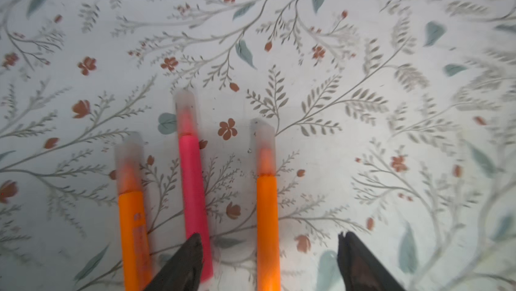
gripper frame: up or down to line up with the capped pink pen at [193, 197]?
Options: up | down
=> down
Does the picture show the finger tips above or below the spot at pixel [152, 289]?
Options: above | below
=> above
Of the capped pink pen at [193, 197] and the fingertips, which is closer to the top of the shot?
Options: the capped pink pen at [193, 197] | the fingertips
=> the capped pink pen at [193, 197]
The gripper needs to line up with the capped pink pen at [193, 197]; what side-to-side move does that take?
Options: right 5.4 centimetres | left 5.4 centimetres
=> left 5.4 centimetres
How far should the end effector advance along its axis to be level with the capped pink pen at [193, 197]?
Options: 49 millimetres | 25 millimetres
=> 49 millimetres
